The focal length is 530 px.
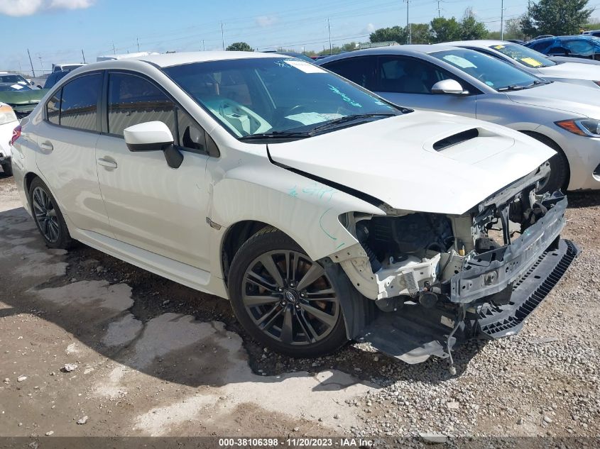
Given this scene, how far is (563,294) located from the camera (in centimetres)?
379

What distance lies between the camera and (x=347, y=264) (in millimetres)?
2730

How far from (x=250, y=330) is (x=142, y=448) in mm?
942

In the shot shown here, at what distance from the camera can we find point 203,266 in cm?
350

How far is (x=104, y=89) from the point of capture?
4168 millimetres

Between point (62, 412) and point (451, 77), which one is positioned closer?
point (62, 412)

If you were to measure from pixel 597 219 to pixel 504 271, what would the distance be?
10.2ft

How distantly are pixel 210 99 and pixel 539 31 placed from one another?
50.1 m

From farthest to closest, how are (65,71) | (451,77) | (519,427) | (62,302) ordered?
(65,71), (451,77), (62,302), (519,427)

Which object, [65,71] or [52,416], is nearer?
[52,416]

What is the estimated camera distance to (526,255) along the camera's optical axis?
297 centimetres

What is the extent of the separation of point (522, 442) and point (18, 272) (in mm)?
4519

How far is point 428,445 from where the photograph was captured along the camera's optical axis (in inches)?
97.3

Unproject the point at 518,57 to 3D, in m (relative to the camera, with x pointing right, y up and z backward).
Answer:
(3.76, 2.88, -9.12)

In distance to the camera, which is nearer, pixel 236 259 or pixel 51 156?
pixel 236 259

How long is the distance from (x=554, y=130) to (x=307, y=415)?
169 inches

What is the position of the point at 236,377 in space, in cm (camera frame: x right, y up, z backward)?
(-37, -90, -313)

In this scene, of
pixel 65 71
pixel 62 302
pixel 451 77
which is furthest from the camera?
pixel 65 71

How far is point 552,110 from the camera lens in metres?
5.65

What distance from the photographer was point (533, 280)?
330 centimetres

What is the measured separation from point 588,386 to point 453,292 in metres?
0.94

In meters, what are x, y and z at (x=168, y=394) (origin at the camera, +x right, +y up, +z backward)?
(-0.75, -0.97, -3.03)

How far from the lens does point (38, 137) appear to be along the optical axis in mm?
4898
